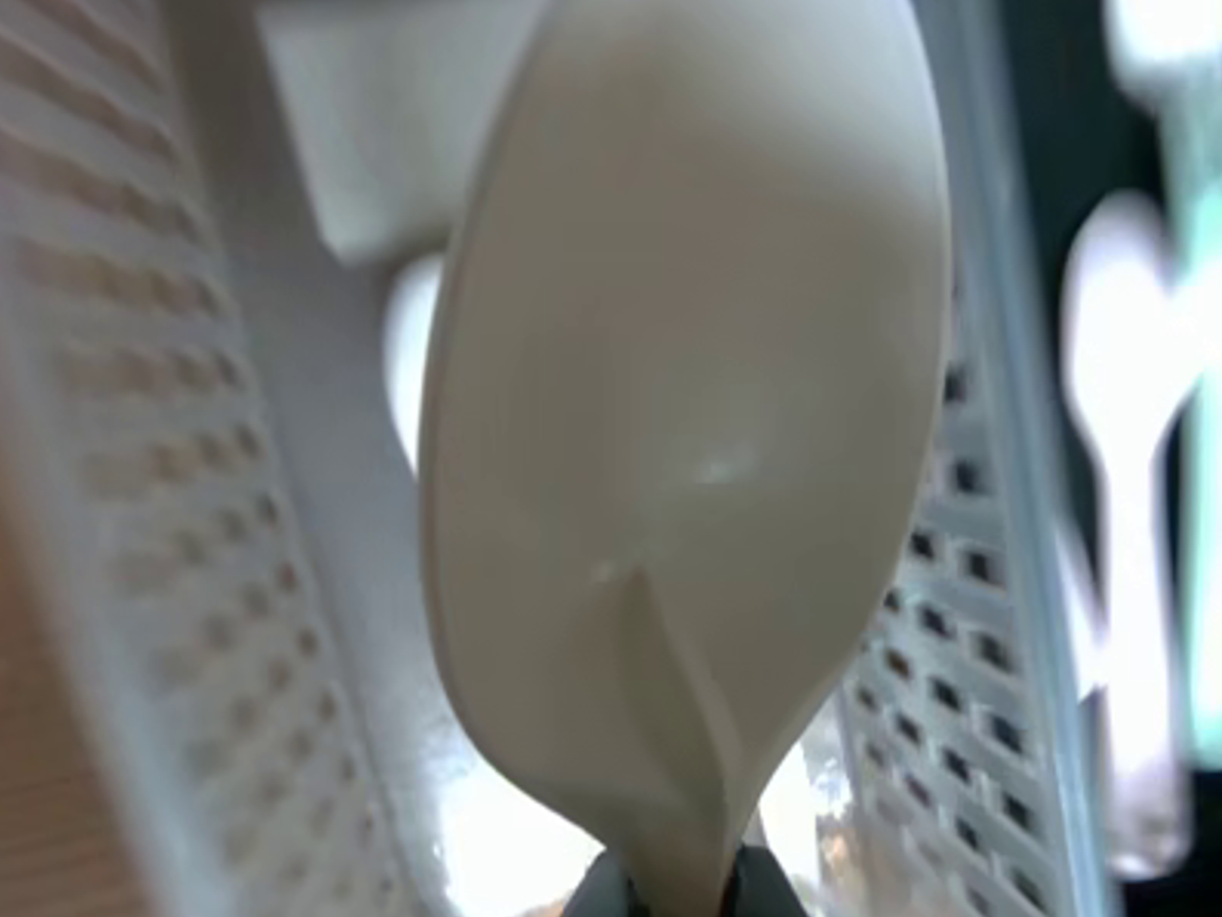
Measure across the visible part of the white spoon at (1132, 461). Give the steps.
Real size ≈ 15.8 cm
Edge pixels: (1132, 195), (1132, 875)
Apparent size = 875 - 195 = 680 px
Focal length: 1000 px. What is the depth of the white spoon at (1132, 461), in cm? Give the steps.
Depth = focal length · real size / apparent size = 1000 · 15.8 / 680 = 23.2 cm
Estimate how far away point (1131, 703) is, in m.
0.234
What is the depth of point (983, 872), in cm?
17.7
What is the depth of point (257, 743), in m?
0.157
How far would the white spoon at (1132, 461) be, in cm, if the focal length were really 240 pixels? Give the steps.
Depth = focal length · real size / apparent size = 240 · 15.8 / 680 = 5.6 cm
